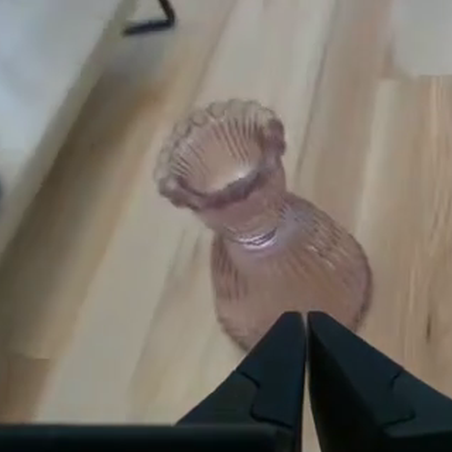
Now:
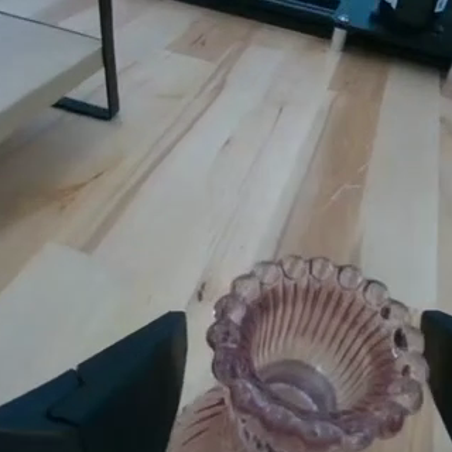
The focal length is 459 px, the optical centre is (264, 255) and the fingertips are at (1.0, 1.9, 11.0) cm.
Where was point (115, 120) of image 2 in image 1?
[175, 22]
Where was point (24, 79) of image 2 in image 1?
[94, 22]
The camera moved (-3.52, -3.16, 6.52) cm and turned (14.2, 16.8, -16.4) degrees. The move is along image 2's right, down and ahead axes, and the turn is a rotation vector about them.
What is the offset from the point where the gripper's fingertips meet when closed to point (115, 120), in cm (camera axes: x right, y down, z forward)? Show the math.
Match in image 1: (175, 22)
Lens distortion: small, but there's too little parallax to triangulate reliably
Estimated depth ~ 28.5 cm
Right of the camera = (x - centre x) * depth / focal length = (115 - 264) * 28.5 / 459 = -9.3 cm
Down from the camera = (y - centre y) * depth / focal length = (120 - 255) * 28.5 / 459 = -8.4 cm
From the fingertips = (right, down, depth) - fingertips = (-9.3, -8.4, 28.5) - (1.0, 1.9, 11.0) = (-10.3, -10.3, 17.5) cm
Between the fingers? no
